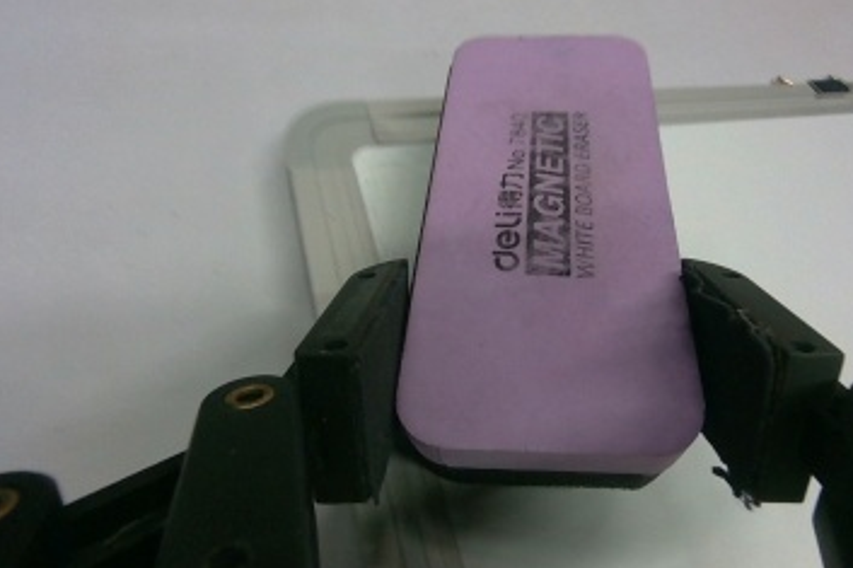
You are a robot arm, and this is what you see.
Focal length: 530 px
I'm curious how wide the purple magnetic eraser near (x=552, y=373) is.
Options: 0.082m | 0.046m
0.046m
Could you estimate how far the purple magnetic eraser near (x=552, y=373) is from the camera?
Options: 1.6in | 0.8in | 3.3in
3.3in
